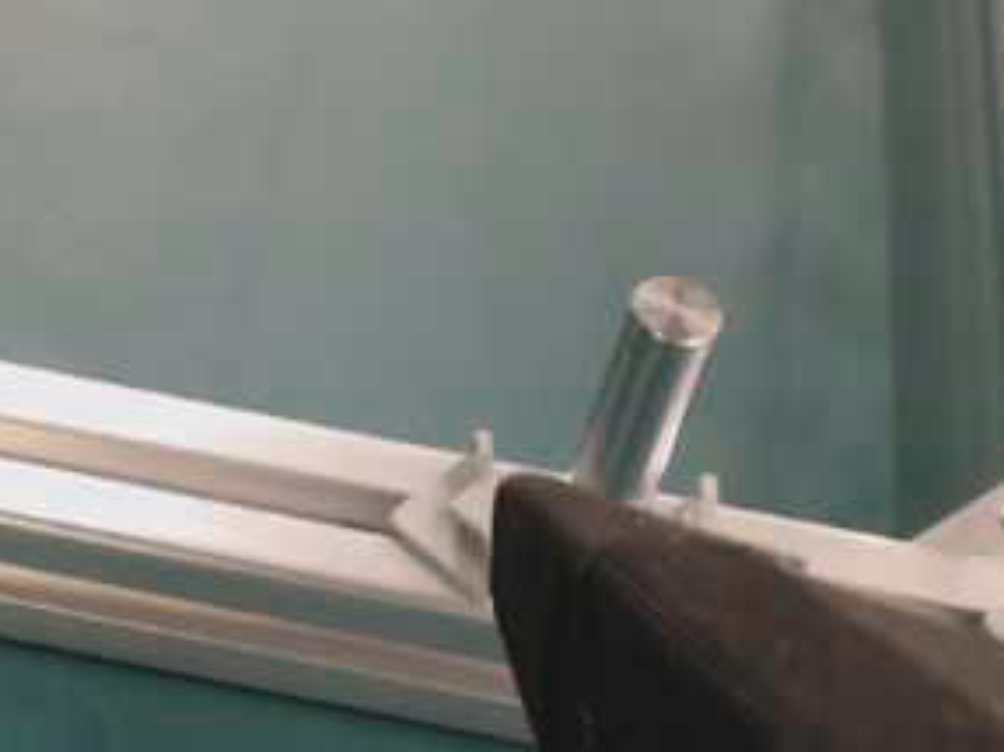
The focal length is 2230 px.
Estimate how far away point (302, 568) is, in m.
0.32
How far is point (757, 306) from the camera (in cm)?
40.0
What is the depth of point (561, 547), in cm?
13.9
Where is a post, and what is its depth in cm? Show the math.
Position in the image: (652, 376)
Opposite edges: (608, 374), (690, 402)
Apparent span = √((690 − 608)² + (402 − 374)²) = 87 px
Physical span ≈ 1.1 cm
Distance from the camera = focal length × physical span / apparent span = 2230 × 1.1 / 87 = 28.2 cm
